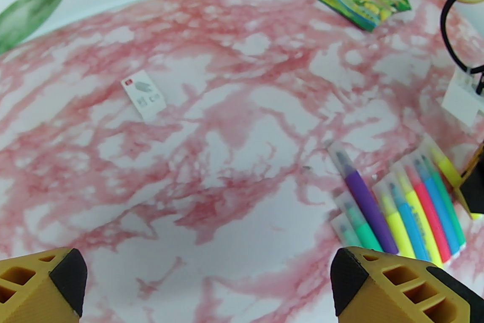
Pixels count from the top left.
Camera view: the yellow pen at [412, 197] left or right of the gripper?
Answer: Right
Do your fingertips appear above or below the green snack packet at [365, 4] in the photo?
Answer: Below
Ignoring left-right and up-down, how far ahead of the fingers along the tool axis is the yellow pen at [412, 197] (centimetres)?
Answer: 9.2 centimetres
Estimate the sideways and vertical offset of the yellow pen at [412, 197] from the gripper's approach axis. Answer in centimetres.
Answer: Right: 21.0 centimetres; down: 7.6 centimetres
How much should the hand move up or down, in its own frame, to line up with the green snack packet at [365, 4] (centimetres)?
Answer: Up: 9.0 centimetres
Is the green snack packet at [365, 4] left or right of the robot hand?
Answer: Right
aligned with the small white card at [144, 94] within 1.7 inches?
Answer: Nope
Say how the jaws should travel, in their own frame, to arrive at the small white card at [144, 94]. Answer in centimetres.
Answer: Left: 5.1 centimetres; down: 2.1 centimetres; forward: 22.3 centimetres
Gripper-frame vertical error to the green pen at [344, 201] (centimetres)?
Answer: Down: 7.9 centimetres
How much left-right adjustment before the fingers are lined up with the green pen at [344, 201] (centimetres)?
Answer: Right: 13.3 centimetres
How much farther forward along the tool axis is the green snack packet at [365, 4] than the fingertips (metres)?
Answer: 0.336 metres
